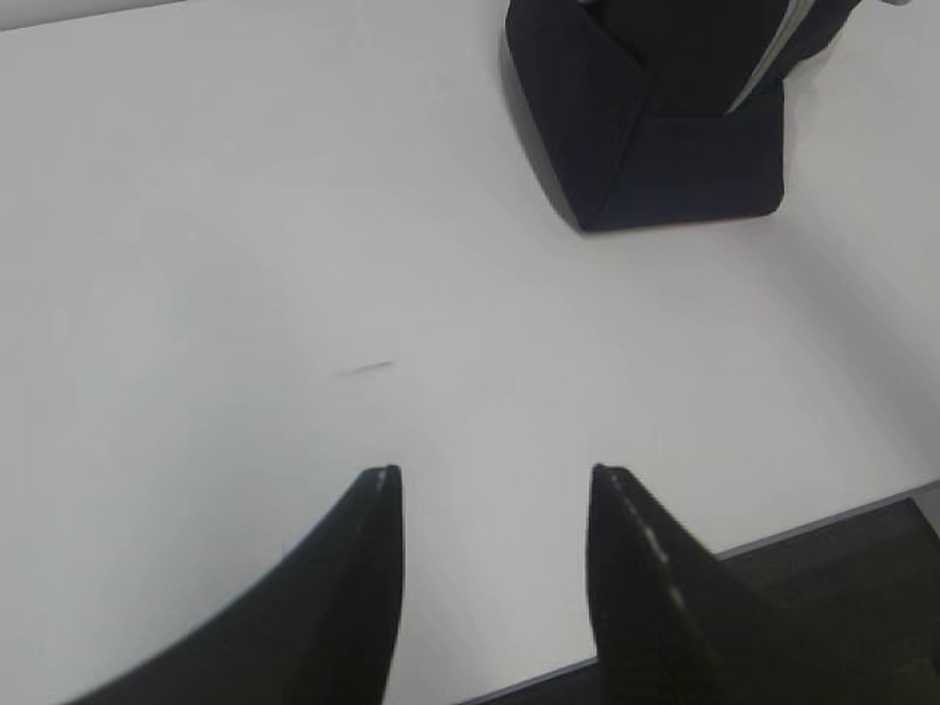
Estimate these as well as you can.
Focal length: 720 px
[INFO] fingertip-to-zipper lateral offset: right: 0.15 m
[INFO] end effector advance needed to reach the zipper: 0.30 m
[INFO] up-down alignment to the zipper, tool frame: up: 0.08 m
